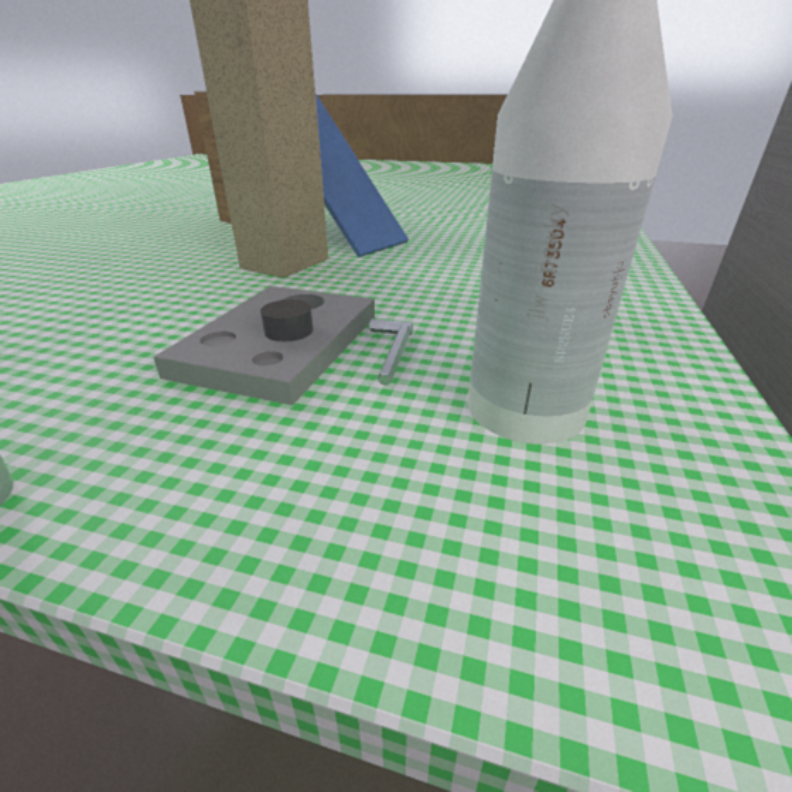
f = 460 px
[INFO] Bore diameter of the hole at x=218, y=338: 2.0 centimeters
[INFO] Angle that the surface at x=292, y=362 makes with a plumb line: 90°
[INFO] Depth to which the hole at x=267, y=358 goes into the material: 0.4 centimeters
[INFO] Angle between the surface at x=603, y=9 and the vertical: 23°
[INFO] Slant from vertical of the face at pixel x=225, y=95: 0°
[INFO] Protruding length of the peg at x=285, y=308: 1.4 centimeters
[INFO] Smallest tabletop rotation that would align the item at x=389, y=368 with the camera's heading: 11°
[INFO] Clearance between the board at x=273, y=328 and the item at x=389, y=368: 0.5 centimeters
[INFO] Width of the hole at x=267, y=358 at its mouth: 1.6 centimeters
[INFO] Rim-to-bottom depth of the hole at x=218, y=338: 0.3 centimeters
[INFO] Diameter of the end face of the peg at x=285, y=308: 2.8 centimeters
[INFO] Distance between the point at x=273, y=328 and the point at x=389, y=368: 6.8 centimeters
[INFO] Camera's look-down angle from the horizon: 33°
